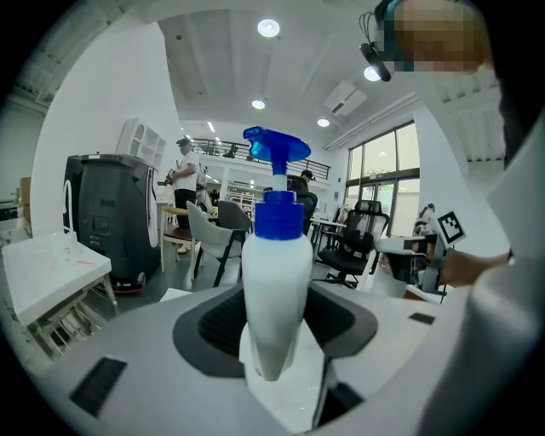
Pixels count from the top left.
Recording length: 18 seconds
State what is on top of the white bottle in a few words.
A blue pump top
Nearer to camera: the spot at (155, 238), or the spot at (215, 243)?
the spot at (215, 243)
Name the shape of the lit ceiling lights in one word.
Round
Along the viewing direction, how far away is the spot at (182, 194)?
approx. 1.502 m
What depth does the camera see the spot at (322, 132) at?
approx. 5.459 m
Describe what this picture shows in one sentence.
A fisheye view of a bright, white-walled room with a white pump bottle in front of the camera, chairs and a large dark machine behind it, and people nearby.
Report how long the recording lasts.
18 seconds
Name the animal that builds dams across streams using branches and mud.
The beaver
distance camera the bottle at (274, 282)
approx. 0.059 m
